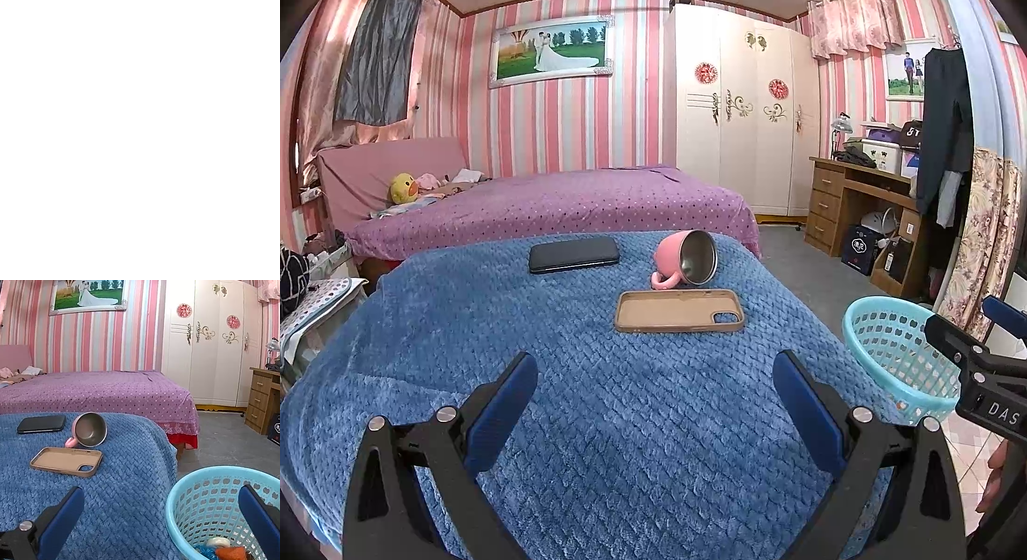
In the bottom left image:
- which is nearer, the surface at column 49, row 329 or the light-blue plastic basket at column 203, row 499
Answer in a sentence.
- For the surface at column 49, row 329 versus the light-blue plastic basket at column 203, row 499, closer to the camera is the light-blue plastic basket at column 203, row 499.
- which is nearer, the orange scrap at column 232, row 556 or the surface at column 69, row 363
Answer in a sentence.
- For the orange scrap at column 232, row 556 versus the surface at column 69, row 363, closer to the camera is the orange scrap at column 232, row 556.
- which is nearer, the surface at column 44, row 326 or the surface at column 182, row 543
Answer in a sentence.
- For the surface at column 44, row 326 versus the surface at column 182, row 543, closer to the camera is the surface at column 182, row 543.
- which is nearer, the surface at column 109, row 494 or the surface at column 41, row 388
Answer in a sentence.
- For the surface at column 109, row 494 versus the surface at column 41, row 388, closer to the camera is the surface at column 109, row 494.
